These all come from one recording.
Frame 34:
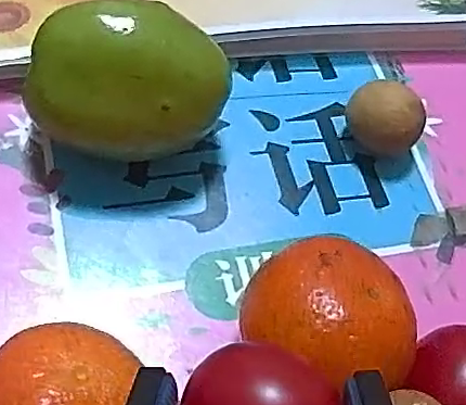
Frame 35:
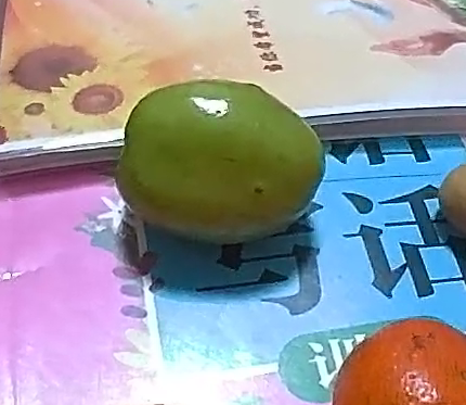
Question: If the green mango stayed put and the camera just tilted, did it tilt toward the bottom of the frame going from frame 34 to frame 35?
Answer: no

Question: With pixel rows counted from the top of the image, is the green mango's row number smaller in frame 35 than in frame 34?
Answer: no

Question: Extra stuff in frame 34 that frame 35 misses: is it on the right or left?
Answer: right

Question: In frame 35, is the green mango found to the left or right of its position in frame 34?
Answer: right

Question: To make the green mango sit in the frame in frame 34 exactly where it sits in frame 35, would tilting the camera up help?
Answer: yes

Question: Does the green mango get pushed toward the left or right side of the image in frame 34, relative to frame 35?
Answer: left

